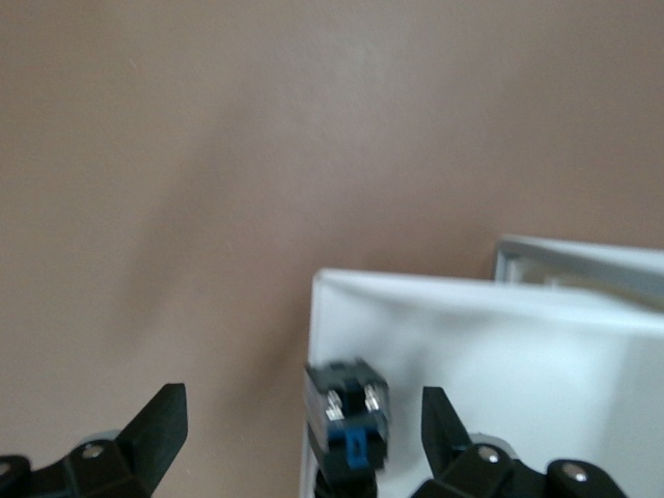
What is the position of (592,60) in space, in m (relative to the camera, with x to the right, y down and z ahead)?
(0.202, -0.149, 0.311)

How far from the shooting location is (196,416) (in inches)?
14.43

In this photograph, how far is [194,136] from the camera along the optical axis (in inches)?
13.00

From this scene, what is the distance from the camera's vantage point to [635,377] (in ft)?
0.784

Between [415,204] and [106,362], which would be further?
[106,362]

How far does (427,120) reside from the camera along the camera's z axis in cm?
32.2

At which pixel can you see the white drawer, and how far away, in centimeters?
(498, 354), 21.2 centimeters

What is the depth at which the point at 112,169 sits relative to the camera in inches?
13.25

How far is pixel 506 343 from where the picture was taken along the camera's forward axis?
0.694 feet

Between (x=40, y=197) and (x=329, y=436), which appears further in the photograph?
(x=40, y=197)

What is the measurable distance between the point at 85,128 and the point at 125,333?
0.589 feet

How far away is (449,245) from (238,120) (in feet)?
0.666

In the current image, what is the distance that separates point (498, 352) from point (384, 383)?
0.084 metres

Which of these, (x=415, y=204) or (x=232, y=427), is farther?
(x=232, y=427)

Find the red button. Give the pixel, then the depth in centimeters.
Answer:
(348, 416), 15.2 centimeters

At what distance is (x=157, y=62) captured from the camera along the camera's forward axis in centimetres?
32.3

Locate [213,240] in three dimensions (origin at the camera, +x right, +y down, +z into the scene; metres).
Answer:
(-0.104, -0.009, 0.342)

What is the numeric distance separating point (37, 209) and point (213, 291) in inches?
6.57

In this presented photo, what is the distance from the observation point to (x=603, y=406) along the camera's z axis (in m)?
0.238
